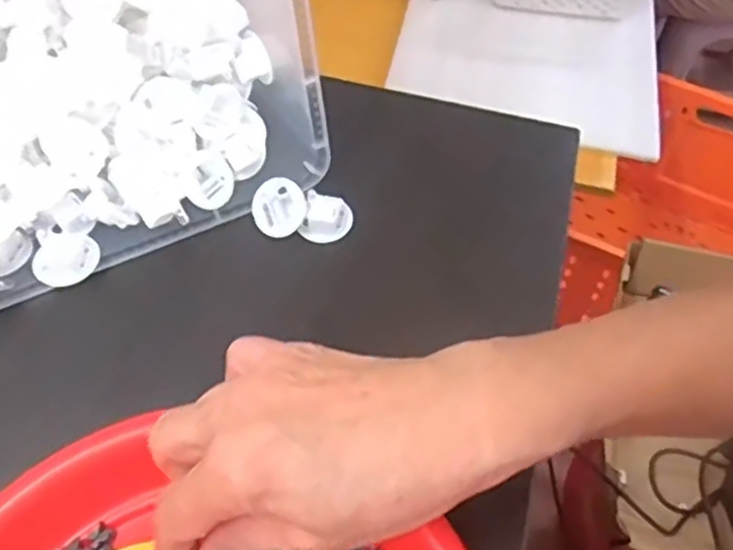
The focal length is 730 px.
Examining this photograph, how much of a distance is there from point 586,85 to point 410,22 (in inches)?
9.33

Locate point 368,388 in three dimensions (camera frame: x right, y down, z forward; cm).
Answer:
(0.1, 4.0, 26.8)

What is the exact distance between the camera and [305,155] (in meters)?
0.43

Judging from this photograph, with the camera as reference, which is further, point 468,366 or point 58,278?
point 58,278

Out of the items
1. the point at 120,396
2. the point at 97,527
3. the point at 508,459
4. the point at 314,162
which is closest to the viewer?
the point at 508,459

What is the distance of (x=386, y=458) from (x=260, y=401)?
0.05 metres

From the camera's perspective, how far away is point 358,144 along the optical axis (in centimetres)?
49.6

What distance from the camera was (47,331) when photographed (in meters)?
0.49

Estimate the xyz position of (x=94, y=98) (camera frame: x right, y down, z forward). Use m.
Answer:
(-0.148, -0.097, 0.402)

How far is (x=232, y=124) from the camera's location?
1.417 feet

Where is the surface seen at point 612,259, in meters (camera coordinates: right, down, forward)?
(0.341, -0.022, 0.997)

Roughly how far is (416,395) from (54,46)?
287 mm

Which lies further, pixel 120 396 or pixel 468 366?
pixel 120 396

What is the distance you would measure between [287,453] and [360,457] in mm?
25

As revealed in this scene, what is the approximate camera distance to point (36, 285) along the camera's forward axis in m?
0.40

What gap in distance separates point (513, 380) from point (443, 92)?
0.64m

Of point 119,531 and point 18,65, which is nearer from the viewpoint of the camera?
point 119,531

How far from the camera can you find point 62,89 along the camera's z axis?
401 mm

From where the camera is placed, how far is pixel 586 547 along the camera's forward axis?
0.87 metres

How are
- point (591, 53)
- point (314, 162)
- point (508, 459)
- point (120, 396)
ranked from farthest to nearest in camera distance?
1. point (591, 53)
2. point (120, 396)
3. point (314, 162)
4. point (508, 459)

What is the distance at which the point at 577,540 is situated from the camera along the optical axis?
2.887 feet

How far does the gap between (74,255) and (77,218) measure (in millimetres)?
21

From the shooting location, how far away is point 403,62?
87.1 centimetres
